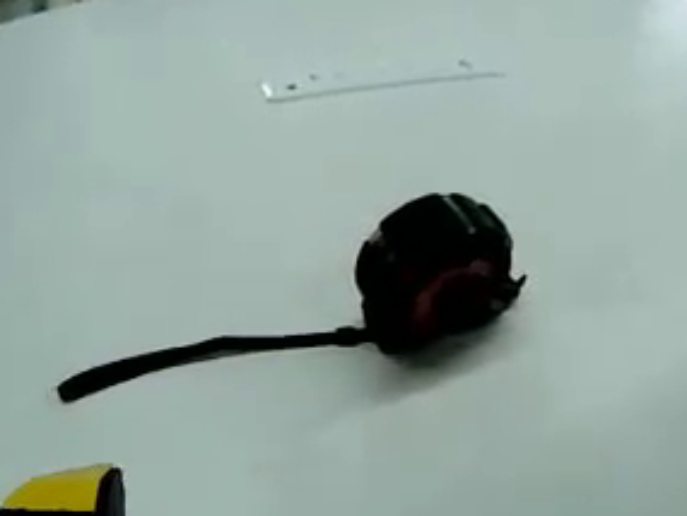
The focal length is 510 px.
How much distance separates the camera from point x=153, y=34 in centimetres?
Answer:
67.6
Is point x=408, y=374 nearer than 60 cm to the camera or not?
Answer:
yes
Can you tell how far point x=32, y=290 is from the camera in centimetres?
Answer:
32.1
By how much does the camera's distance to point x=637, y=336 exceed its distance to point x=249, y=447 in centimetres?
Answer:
4.7
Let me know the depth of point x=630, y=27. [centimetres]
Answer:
88.5
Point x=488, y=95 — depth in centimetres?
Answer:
55.1
